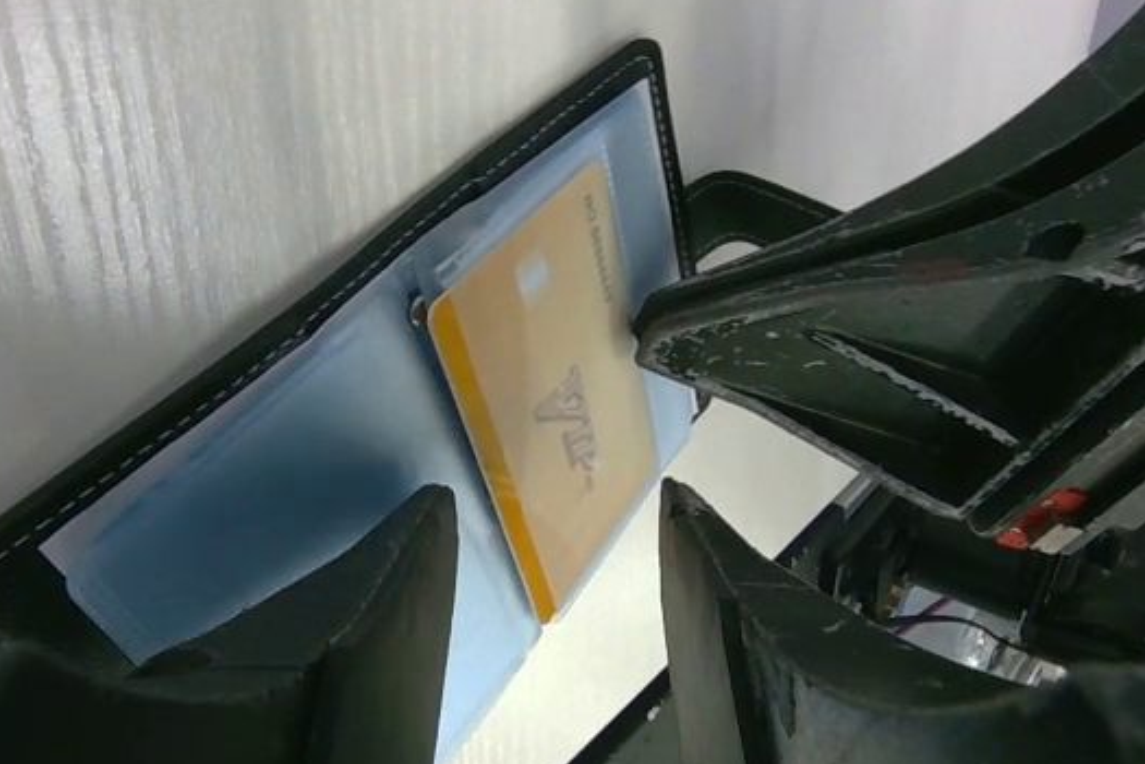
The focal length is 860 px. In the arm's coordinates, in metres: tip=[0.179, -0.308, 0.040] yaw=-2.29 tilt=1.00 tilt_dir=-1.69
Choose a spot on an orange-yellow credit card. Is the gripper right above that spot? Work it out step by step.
Orange-yellow credit card: at (531, 328)
Where the gripper would land: (478, 474)
Gap right in the image ~ 0.014 m
Gap up in the image ~ 0.025 m
Image right, in the arm's axes = (cos(yaw), sin(yaw)) = (cos(-2.29), sin(-2.29)) = (-0.659, -0.752)
Image up, in the arm's axes = (-sin(yaw), cos(yaw)) = (0.752, -0.659)
Move = gap right * image right + gap up * image up = 0.014 * (-0.659, -0.752) + 0.025 * (0.752, -0.659) = (0.010, -0.027) m
Goal = tip + move = (0.179, -0.308) + (0.010, -0.027) = (0.189, -0.335) m
Length of the move = sqrt(0.010**2 + (-0.027)**2) = 0.029 m
Lined up (within 0.02 m)? 0.029 >= 0.02, so no
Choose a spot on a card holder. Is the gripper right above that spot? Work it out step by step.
Card holder: at (304, 437)
Where the gripper would land: (478, 474)
Gap right in the image ~ -0.034 m
Gap up in the image ~ 0.019 m
Image right, in the arm's axes = (cos(yaw), sin(yaw)) = (cos(-2.29), sin(-2.29)) = (-0.659, -0.752)
Image up, in the arm's axes = (-sin(yaw), cos(yaw)) = (0.752, -0.659)
Move = gap right * image right + gap up * image up = -0.034 * (-0.659, -0.752) + 0.019 * (0.752, -0.659) = (0.037, 0.013) m
Goal = tip + move = (0.179, -0.308) + (0.037, 0.013) = (0.216, -0.295) m
Length of the move = sqrt(0.037**2 + 0.013**2) = 0.039 m
Lined up (within 0.02 m)? 0.039 >= 0.02, so no
